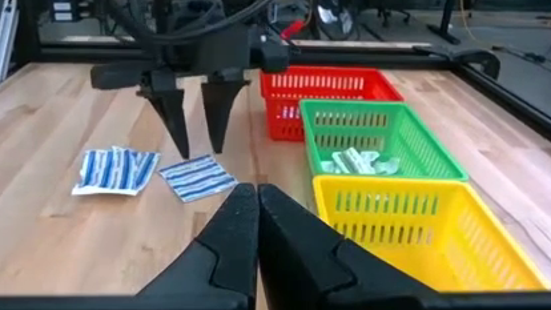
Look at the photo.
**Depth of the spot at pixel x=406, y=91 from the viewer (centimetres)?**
67.2 centimetres.

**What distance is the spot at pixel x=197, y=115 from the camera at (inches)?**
The camera is 21.5 inches from the spot at pixel x=197, y=115.

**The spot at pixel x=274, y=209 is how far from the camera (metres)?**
Depth: 0.091 metres.

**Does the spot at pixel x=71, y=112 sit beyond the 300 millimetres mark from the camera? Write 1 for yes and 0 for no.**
1

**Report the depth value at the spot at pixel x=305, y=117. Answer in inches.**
16.8 inches, roughly.

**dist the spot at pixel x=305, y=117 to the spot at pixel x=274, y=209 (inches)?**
About 13.4 inches, straight-line.

